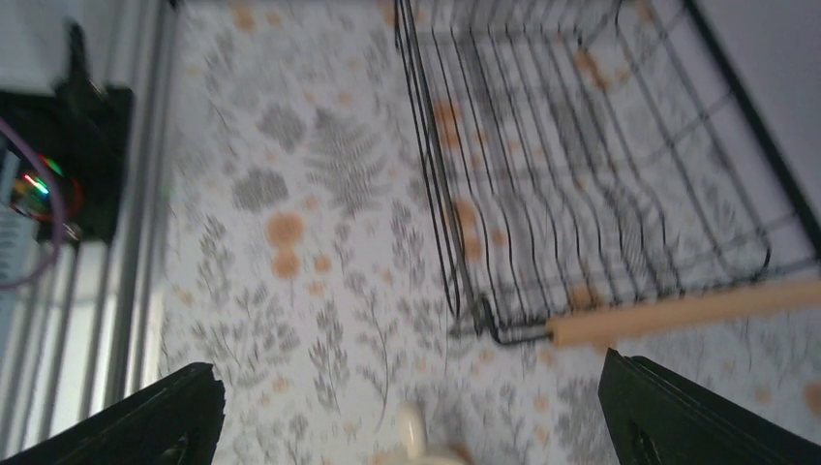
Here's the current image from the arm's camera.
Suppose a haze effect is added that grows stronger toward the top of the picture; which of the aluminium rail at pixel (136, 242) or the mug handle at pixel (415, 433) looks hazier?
The aluminium rail.
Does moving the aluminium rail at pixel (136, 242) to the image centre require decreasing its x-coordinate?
No.
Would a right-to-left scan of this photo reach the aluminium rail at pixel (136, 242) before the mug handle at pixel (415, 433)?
No.
